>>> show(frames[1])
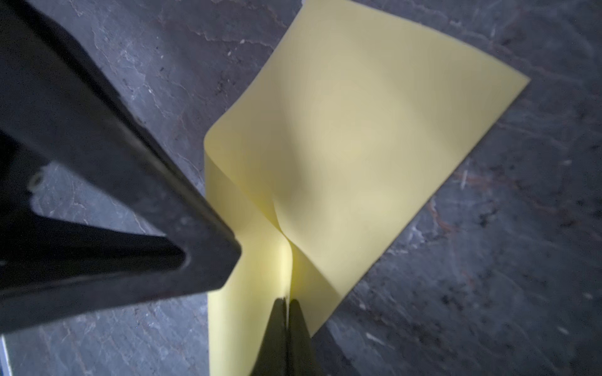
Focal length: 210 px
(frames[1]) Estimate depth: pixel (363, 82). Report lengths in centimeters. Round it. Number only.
9

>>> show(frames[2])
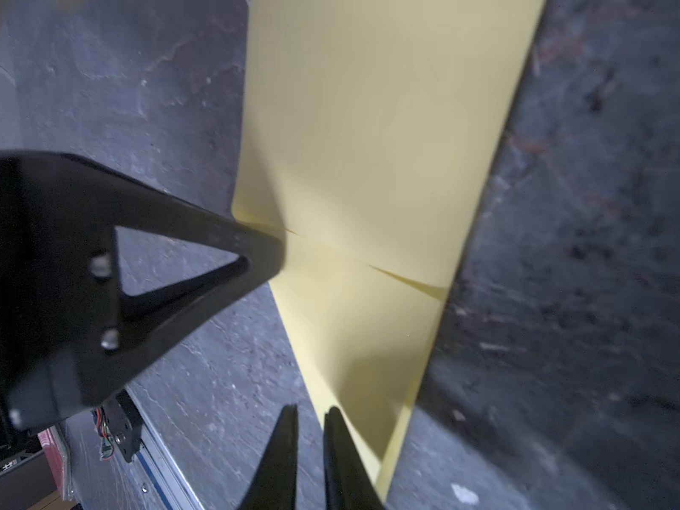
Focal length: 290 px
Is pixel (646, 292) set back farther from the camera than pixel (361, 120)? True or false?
false

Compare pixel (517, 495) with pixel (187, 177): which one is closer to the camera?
pixel (517, 495)

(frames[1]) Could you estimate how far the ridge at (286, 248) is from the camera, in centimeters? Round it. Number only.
10

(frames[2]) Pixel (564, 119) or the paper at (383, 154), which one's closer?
pixel (564, 119)

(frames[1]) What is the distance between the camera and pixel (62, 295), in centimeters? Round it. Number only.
5

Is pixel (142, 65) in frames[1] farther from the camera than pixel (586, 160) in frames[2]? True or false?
true

